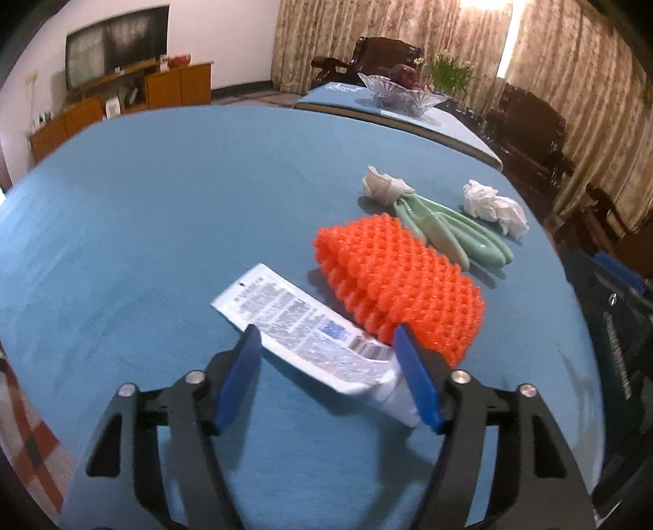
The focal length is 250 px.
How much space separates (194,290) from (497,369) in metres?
0.22

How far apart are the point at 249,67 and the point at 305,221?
12.584ft

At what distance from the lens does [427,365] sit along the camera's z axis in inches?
3.25

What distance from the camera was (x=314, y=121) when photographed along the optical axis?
16.04 inches

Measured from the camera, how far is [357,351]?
5.18 inches

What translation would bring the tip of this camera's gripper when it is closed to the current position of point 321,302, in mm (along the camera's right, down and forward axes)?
(-4, -13, 28)

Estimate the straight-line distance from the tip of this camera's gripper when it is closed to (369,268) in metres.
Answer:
0.04

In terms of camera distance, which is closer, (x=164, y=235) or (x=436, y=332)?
(x=436, y=332)

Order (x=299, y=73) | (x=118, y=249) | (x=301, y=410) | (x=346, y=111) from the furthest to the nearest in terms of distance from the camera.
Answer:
(x=299, y=73), (x=346, y=111), (x=118, y=249), (x=301, y=410)

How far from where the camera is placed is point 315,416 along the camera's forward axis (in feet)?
0.36

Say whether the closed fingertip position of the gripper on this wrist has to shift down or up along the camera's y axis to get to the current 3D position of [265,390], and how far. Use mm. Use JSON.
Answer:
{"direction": "down", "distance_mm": 29}

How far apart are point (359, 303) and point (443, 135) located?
1.951ft

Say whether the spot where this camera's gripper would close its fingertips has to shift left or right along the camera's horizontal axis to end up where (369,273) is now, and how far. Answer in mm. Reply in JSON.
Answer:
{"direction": "right", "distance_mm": 23}

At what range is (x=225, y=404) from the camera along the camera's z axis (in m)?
0.07

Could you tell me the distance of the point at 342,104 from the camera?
1.762 feet

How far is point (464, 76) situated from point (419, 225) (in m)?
2.25

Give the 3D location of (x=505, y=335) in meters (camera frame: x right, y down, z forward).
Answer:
(0.139, 0.054, 0.156)

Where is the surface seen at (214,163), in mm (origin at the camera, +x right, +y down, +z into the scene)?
(-138, -126, 263)

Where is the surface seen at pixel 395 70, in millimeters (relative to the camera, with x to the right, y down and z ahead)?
(194, -573, 545)

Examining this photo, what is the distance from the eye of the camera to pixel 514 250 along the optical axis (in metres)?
0.24

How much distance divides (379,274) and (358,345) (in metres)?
0.04

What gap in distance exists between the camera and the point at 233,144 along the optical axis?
0.993 ft

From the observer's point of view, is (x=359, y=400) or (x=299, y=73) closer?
(x=359, y=400)

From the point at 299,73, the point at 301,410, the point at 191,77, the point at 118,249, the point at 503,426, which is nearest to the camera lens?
the point at 503,426

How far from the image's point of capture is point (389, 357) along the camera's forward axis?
0.13 m

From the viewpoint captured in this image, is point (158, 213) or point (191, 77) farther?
point (191, 77)

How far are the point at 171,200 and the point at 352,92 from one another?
82.2 cm
